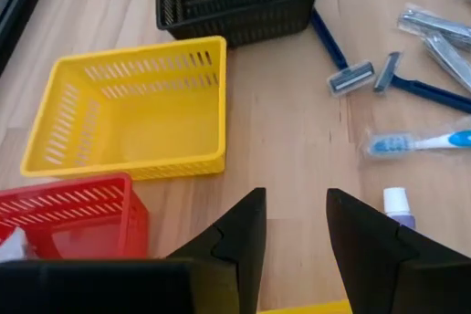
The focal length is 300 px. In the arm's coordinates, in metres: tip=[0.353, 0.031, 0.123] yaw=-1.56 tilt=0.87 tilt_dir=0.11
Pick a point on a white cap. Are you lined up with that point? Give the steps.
White cap: pixel (394, 193)
Where the gripper would land if it went straight down: (305, 262)
Offset right in the image ~ 0.067 m
Offset up in the image ~ 0.041 m
Image right, in the arm's axes = (cos(yaw), sin(yaw)) = (cos(-1.56), sin(-1.56)) = (0.011, -1.000)
Image up, in the arm's axes = (-sin(yaw), cos(yaw)) = (1.000, 0.011)
Move = offset right * image right + offset up * image up = 0.067 * (0.011, -1.000) + 0.041 * (1.000, 0.011) = (0.042, -0.067) m
New position = tip + move = (0.353, 0.031) + (0.042, -0.067) = (0.395, -0.036) m
Distance to move = sqrt(0.042**2 + (-0.067)**2) = 0.079 m
Lined up (within 0.02 m)? 0.079 >= 0.02, so no
